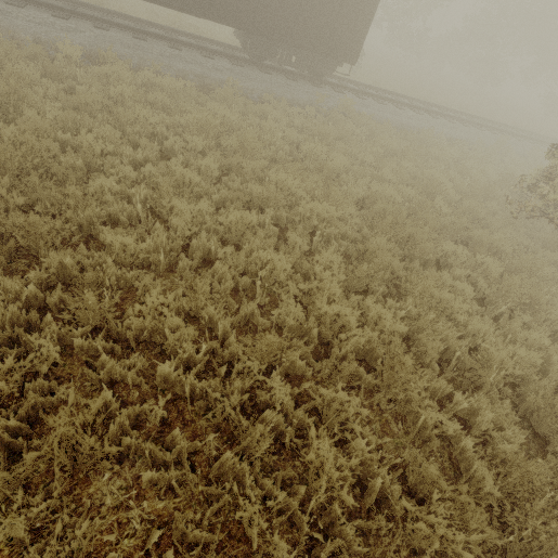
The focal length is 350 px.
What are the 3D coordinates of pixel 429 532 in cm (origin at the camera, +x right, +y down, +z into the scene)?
(122, 203, 288)

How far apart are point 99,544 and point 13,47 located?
9589 millimetres

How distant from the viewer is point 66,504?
287 cm

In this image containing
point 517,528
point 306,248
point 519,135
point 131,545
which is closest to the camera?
point 131,545

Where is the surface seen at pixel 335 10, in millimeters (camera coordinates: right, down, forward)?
(1836, -8738, 10676)

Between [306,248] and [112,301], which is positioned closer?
[112,301]

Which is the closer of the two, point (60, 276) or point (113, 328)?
point (113, 328)

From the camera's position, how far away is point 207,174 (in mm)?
6718

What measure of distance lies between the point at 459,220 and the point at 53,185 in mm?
7889

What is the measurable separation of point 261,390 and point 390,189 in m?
6.00

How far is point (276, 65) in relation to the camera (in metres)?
13.3

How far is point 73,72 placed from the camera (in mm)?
8176

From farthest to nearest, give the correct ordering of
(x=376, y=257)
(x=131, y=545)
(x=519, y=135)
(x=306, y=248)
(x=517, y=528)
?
(x=519, y=135) → (x=376, y=257) → (x=306, y=248) → (x=517, y=528) → (x=131, y=545)

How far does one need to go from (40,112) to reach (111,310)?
181 inches

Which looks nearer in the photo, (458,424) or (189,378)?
(189,378)

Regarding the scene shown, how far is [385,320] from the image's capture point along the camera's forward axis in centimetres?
481

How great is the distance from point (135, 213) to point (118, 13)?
10.6 metres

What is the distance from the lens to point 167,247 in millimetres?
4875

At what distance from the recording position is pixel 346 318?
447cm

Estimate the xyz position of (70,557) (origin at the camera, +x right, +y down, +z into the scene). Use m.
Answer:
(-1.49, 1.99, 2.67)

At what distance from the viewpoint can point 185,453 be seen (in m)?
3.11

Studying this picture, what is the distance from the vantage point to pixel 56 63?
26.9 ft

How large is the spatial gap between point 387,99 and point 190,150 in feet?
35.9
